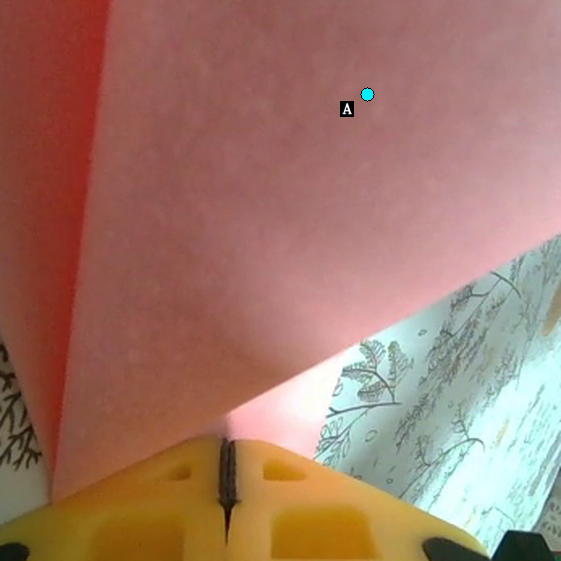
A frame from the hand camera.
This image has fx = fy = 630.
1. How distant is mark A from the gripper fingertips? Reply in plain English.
The straight-line distance between the gripper tips and mark A is 2.4 in.
